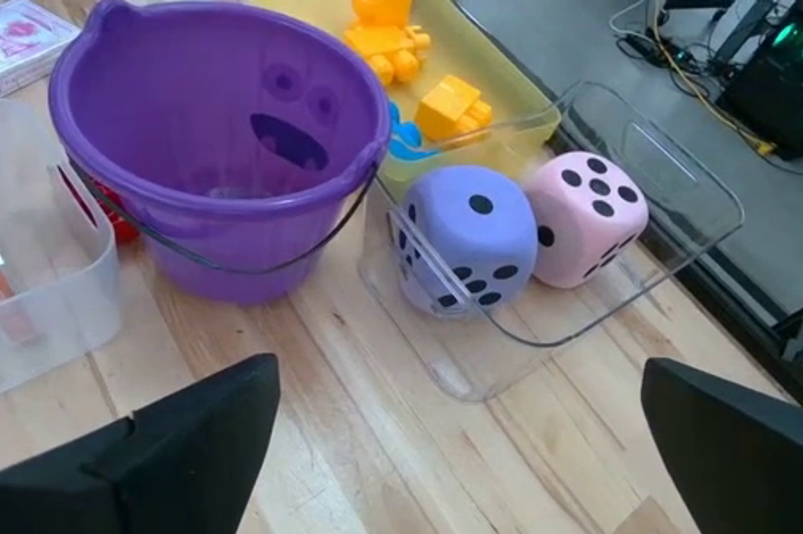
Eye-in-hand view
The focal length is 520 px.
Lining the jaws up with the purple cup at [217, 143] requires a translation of 151 millimeters to the left and 23 millimeters up.
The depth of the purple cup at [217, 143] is 364 millimeters.
